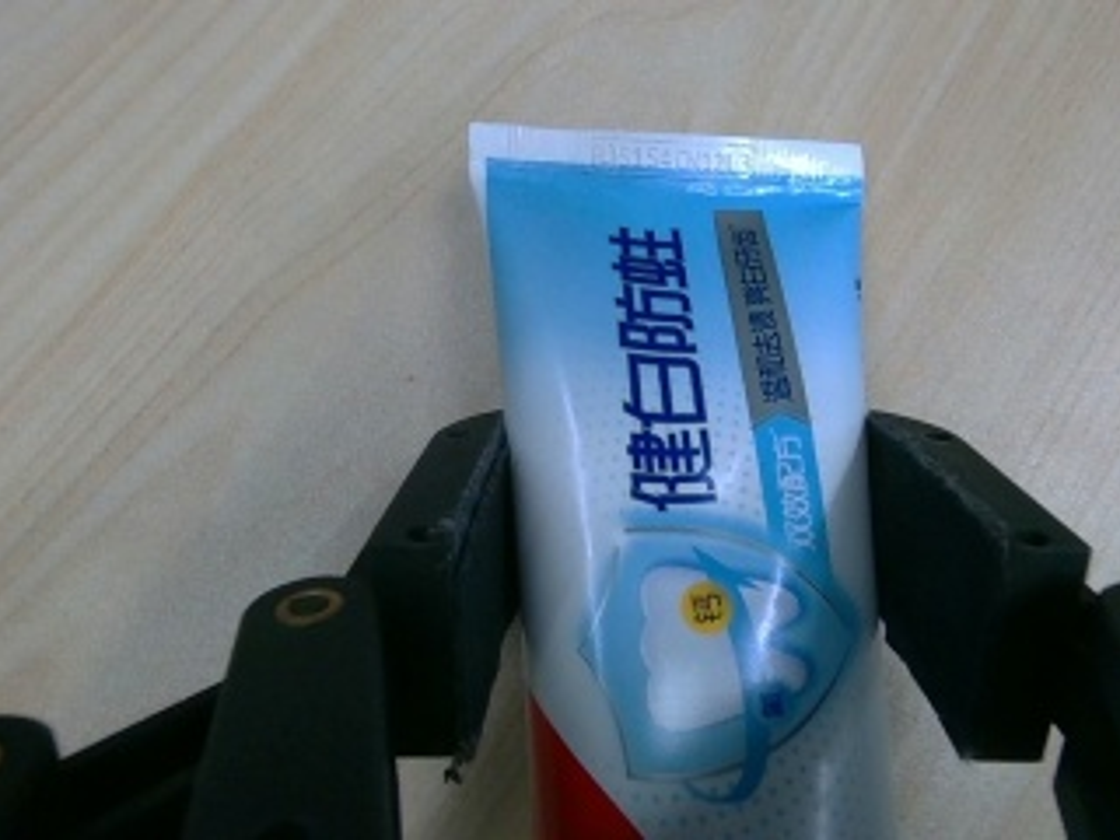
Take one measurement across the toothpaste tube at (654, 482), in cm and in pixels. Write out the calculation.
Physical size ≈ 3.9 cm
Endpoints: (516, 488), (862, 474)
Size in pixels = √((862 - 516)² + (488 - 474)²) = 346 px
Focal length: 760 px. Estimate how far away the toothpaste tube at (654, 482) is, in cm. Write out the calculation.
Distance = focal length × physical size / size in pixels = 760 × 3.9 / 346 = 8.6 cm
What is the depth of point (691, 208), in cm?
9.2
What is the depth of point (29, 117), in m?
0.124
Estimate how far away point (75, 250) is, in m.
0.120
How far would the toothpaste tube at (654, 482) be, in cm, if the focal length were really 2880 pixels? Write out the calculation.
Distance = focal length × physical size / size in pixels = 2880 × 3.9 / 346 = 32.5 cm
